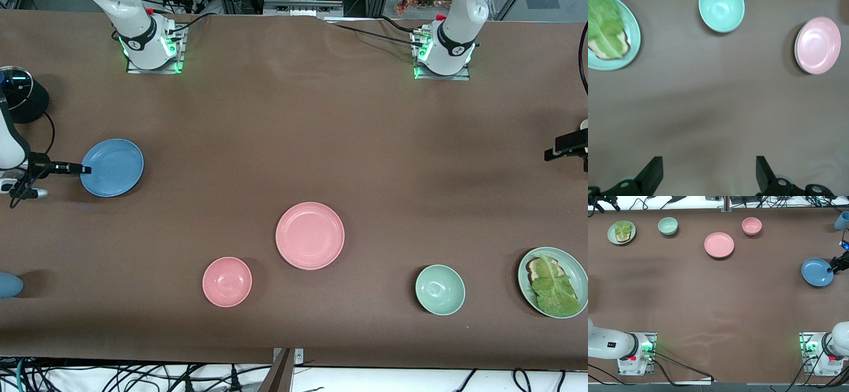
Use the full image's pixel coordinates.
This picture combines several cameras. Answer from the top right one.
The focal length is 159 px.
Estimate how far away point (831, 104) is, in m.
0.692
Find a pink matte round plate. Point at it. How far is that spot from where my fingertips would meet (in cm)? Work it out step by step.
Where the fingertips would meet: pixel (709, 159), depth ≈ 16.4 cm
Pink matte round plate: pixel (818, 45), depth ≈ 60.2 cm
Ahead = object depth − fingertip depth = 60.2 − 16.4 = 43.8 cm
Right of the fingertips ≈ 39.0 cm
Down from the fingertips ≈ -27.2 cm
Total distance = √(ahead² + right² + down²) = √(43.8² + 39.0² + (-27.2)²) = 64.6 cm
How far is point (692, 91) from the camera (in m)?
0.538
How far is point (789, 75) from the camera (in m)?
0.611
